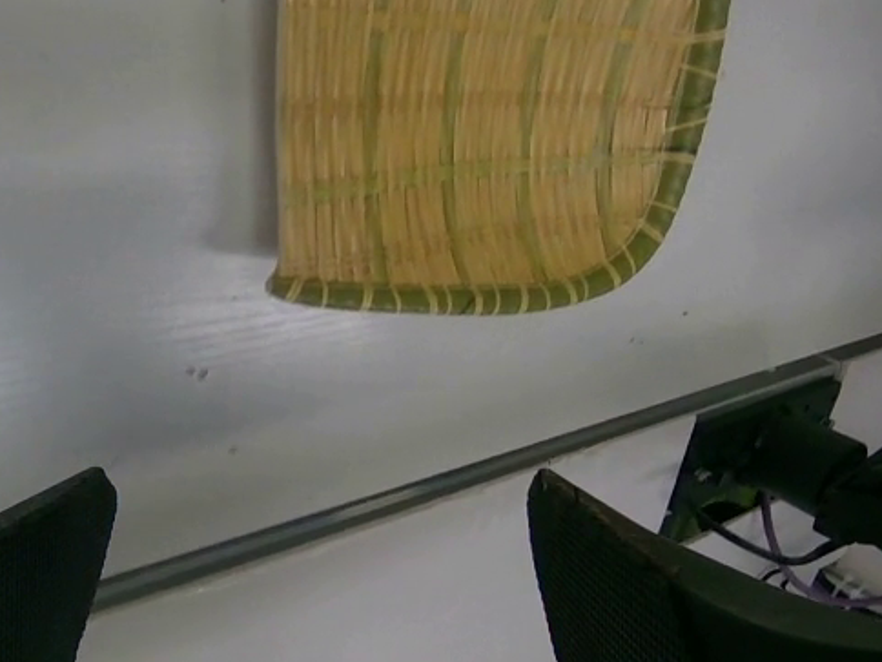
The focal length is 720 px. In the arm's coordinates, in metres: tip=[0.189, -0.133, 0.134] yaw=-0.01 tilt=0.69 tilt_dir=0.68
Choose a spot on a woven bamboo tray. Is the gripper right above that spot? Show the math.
Woven bamboo tray: pixel (496, 112)
Spot straight below the gripper: (130, 304)
Error right in the picture ~ 0.153 m
Error up in the picture ~ 0.056 m
Picture right, in the arm's axes = (cos(yaw), sin(yaw)) = (cos(-0.01), sin(-0.01)) = (1.000, -0.010)
Picture up, in the arm's axes = (-sin(yaw), cos(yaw)) = (0.010, 1.000)
Move = error right * picture right + error up * picture up = 0.153 * (1.000, -0.010) + 0.056 * (0.010, 1.000) = (0.154, 0.054) m
New position = tip + move = (0.189, -0.133) + (0.154, 0.054) = (0.343, -0.079) m
Length of the move = sqrt(0.154**2 + 0.054**2) = 0.163 m
Lined up (within 0.02 m)? 0.163 >= 0.02, so no
